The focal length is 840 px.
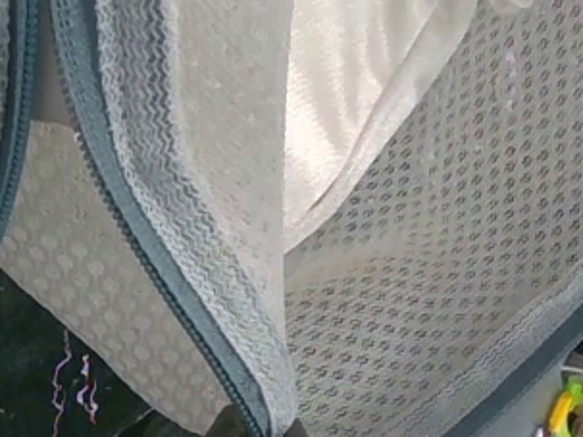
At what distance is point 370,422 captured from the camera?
0.169 meters

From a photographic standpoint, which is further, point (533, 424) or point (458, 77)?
point (533, 424)

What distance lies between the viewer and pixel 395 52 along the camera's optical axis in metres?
0.222

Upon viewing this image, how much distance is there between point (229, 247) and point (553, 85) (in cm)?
11.2

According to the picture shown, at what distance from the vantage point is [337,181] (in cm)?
20.8

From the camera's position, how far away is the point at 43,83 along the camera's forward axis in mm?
105

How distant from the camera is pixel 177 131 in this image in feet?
0.348

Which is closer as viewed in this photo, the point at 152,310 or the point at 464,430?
the point at 152,310

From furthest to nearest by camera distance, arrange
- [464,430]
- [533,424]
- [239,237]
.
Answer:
1. [533,424]
2. [464,430]
3. [239,237]

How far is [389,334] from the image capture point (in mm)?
181

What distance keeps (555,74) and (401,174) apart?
0.136ft

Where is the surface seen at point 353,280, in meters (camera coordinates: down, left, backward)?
(0.014, -0.014, -0.189)

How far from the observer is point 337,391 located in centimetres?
17.2

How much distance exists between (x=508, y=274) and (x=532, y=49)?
54mm

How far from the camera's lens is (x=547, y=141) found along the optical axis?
0.195m

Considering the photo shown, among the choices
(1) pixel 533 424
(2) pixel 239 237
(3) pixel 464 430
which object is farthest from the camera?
(1) pixel 533 424

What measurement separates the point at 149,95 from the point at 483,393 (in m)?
0.105

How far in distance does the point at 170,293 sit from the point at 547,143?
11.7 cm

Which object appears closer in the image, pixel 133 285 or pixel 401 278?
pixel 133 285

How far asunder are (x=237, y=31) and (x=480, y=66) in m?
0.115

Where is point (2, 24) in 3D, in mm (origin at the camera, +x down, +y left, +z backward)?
(-23, 35, -102)

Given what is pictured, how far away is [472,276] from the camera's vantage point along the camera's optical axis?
18.8 cm

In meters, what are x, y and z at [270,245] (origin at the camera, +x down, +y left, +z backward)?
(0.004, 0.003, -0.120)
